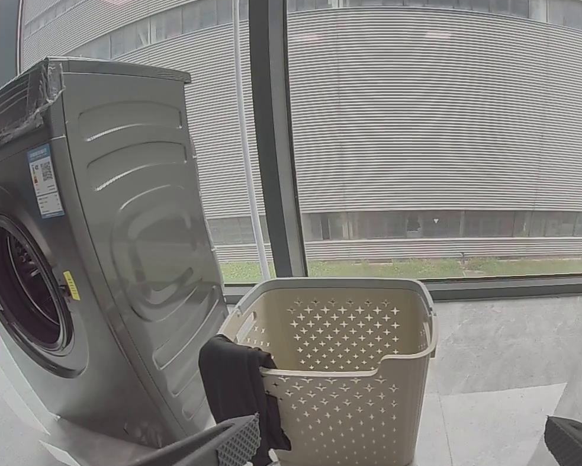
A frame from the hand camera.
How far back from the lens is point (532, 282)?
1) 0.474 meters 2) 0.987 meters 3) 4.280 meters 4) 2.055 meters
2
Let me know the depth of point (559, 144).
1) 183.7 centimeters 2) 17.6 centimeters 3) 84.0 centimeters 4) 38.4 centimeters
3
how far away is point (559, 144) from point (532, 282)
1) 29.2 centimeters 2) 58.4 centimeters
2
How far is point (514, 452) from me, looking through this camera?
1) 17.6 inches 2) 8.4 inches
1
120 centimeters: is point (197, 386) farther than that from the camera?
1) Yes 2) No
2
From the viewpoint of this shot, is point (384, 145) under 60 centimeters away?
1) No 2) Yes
1
